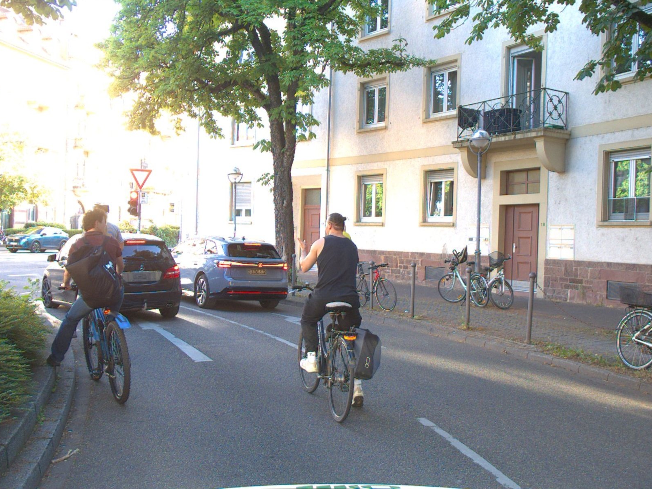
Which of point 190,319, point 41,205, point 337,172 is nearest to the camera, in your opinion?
point 190,319

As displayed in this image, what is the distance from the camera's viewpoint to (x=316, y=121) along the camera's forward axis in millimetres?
24159

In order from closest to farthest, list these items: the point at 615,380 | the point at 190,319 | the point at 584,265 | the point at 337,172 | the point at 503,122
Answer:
1. the point at 615,380
2. the point at 190,319
3. the point at 584,265
4. the point at 503,122
5. the point at 337,172

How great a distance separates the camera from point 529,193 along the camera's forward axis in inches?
676

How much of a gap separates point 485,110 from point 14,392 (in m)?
15.9

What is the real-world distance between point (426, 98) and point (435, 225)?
3.80 m

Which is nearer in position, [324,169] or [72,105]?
[324,169]

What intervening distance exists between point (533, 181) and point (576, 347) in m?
8.61

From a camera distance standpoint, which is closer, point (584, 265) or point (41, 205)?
point (584, 265)

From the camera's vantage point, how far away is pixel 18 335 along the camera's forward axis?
5.83 meters

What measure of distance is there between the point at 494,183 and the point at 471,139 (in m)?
1.43

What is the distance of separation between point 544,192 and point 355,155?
7.70 meters

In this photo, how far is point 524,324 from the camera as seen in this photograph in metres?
11.8

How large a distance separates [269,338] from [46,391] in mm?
4862

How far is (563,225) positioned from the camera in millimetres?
16214

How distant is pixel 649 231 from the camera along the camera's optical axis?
46.5 feet

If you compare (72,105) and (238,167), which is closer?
(238,167)

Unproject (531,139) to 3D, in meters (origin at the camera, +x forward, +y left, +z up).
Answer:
(16.43, -5.10, 2.48)

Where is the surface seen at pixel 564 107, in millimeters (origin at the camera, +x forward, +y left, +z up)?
(16237, -5846, 3196)

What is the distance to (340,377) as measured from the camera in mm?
5717

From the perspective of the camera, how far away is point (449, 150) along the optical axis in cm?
1957

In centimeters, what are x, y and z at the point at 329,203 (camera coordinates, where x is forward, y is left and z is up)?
(2366, -12, 140)

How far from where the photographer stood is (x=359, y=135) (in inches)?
892
